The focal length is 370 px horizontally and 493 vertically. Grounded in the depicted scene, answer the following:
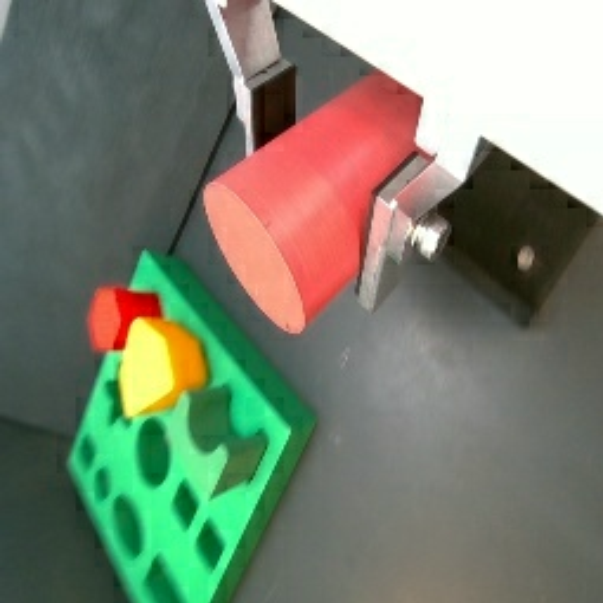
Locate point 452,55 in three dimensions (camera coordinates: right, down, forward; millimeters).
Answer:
(28, -34, 68)

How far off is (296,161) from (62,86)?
0.362 metres

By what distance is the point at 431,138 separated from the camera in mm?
108

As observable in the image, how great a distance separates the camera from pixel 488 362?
0.280 metres

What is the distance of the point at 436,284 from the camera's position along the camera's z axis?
11.86 inches

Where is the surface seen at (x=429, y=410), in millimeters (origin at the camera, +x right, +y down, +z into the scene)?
(103, 66, 298)

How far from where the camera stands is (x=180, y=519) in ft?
1.171

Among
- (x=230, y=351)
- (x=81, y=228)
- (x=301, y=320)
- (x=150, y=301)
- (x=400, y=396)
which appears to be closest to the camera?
(x=301, y=320)

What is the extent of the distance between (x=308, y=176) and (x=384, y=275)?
0.121 ft

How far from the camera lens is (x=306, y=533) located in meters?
0.343

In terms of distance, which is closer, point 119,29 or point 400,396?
point 400,396

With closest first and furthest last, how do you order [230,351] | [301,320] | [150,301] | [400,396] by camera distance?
[301,320] < [400,396] < [230,351] < [150,301]

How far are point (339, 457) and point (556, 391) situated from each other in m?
0.172

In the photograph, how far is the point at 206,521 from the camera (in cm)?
34.2

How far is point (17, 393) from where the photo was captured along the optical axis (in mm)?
461

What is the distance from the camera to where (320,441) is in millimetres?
342

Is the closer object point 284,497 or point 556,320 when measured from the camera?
point 556,320

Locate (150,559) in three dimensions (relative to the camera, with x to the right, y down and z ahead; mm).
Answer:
(-155, 198, 371)

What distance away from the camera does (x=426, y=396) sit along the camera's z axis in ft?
0.982

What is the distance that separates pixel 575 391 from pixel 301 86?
0.306 metres

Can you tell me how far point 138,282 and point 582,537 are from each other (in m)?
0.419

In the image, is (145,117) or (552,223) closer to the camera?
(552,223)

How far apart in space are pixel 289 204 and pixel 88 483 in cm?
43.2
